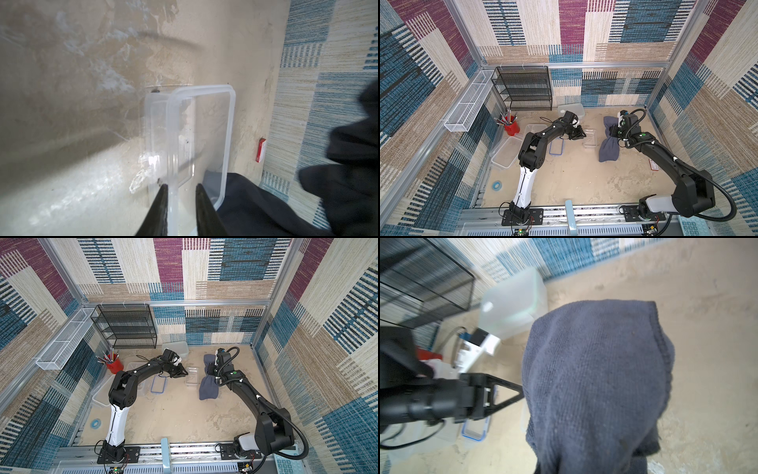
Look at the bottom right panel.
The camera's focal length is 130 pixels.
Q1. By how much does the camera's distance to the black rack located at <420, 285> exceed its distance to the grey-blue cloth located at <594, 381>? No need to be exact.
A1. 41 cm

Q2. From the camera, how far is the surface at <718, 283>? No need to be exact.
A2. 25 cm

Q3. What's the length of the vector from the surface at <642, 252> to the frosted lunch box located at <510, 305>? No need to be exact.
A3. 35 cm

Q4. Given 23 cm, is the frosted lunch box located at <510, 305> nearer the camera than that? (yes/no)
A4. no

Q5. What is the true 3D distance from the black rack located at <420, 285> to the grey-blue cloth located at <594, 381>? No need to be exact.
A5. 73 cm

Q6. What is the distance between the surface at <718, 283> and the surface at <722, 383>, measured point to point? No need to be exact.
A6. 18 cm

